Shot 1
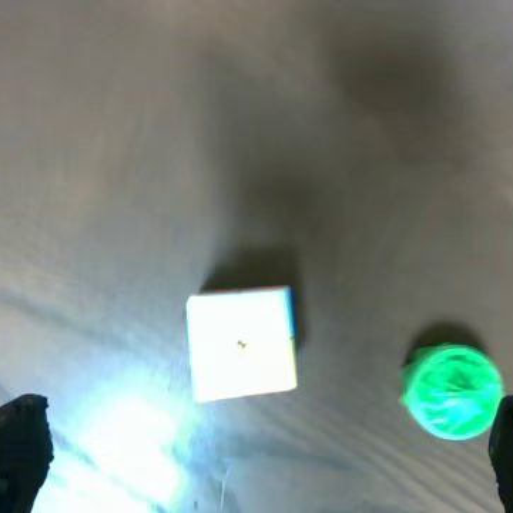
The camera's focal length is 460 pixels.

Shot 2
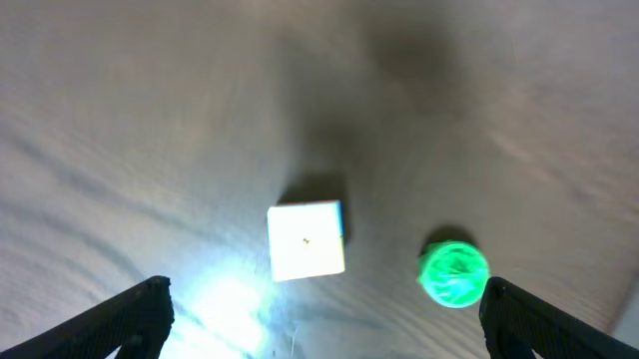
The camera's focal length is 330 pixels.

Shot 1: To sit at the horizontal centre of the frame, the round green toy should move left.
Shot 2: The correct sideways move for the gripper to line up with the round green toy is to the right.
